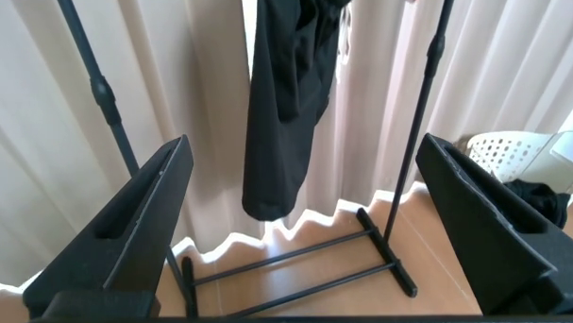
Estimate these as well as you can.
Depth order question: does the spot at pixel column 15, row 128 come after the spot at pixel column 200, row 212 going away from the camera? no
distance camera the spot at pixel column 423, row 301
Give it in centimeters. 109.4cm
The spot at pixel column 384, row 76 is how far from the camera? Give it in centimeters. 99.4cm
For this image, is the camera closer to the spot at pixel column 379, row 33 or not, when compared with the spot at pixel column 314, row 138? yes
